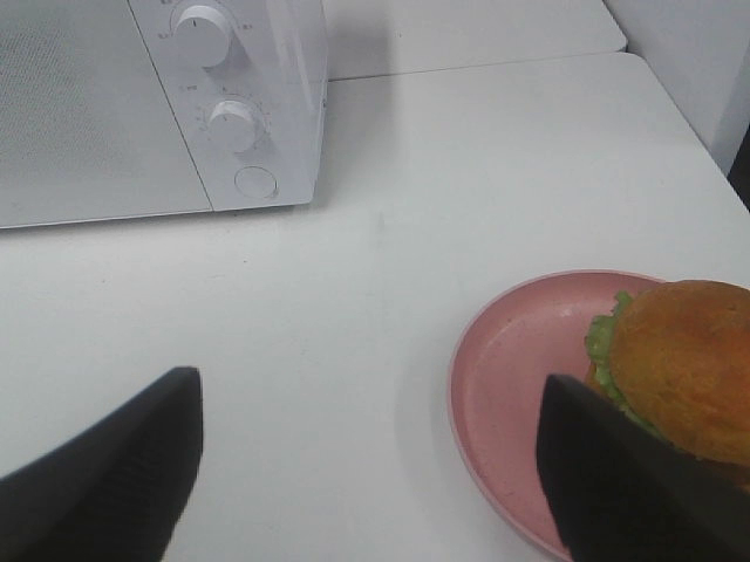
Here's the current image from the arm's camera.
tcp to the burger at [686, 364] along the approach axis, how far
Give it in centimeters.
12.2
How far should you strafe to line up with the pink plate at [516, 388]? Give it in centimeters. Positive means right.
+10.0
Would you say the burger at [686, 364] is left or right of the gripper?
right
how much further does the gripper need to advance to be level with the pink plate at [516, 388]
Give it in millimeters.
238
